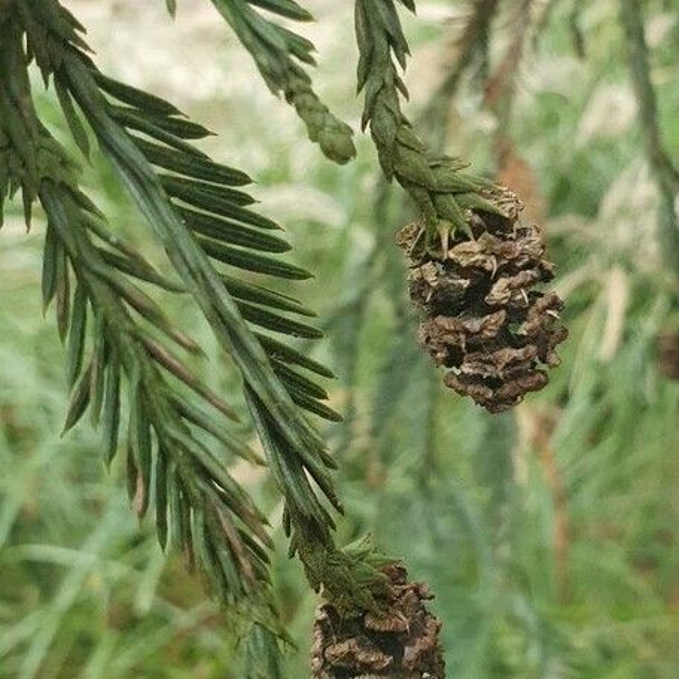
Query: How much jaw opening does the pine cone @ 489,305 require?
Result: 1.5 centimetres
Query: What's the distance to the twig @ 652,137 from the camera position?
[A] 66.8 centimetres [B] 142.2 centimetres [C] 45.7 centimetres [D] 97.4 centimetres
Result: C
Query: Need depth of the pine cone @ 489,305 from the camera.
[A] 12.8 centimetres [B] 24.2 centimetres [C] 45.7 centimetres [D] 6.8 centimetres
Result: B
